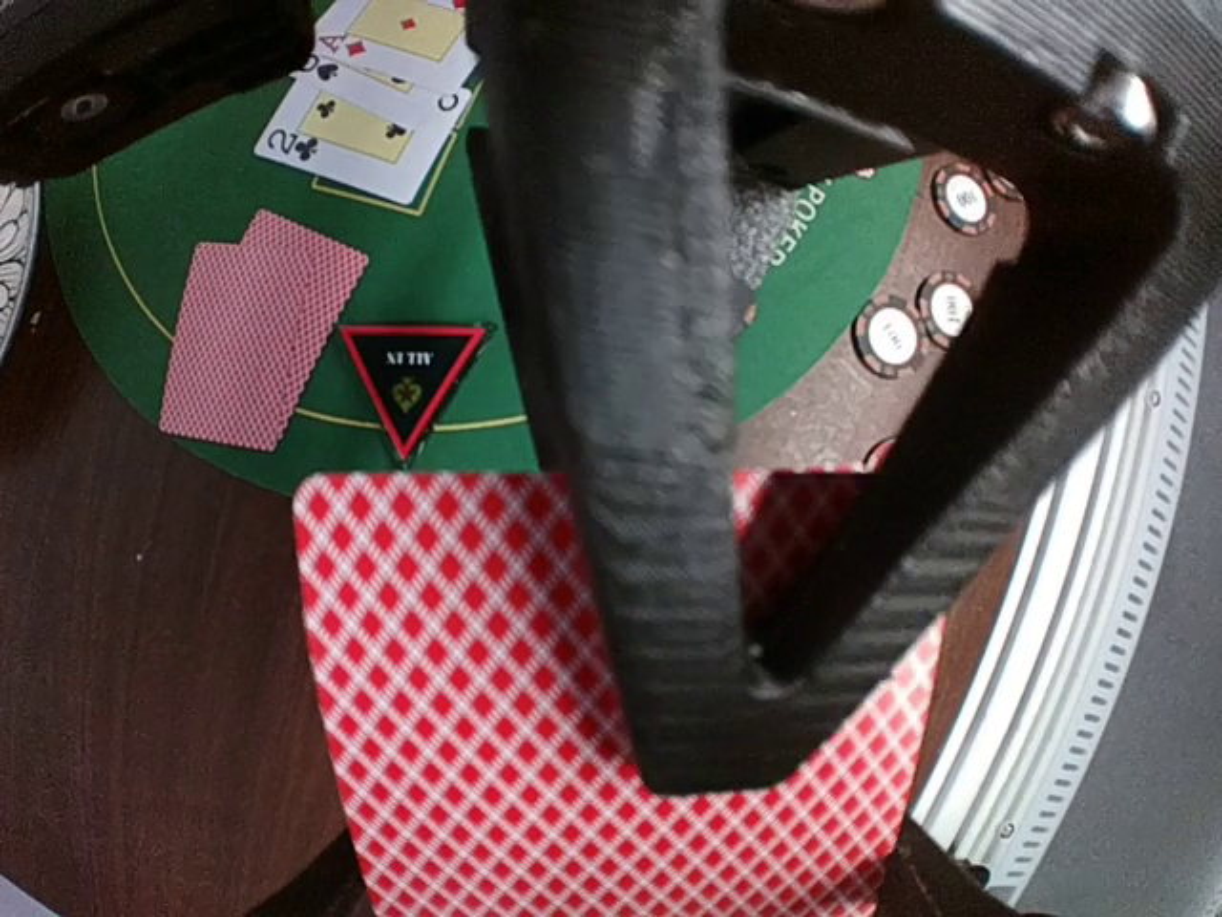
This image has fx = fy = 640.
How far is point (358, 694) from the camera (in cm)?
5.5
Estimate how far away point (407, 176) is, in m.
0.249
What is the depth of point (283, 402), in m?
0.245
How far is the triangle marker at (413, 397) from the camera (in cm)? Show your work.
Physical size ≈ 5.0 cm
Endpoints: (413, 325), (413, 451)
Size in the image = 451 - 325 = 126 px
Distance = focal length * physical size / size in the image = 640 * 5.0 / 126 = 25.4 cm
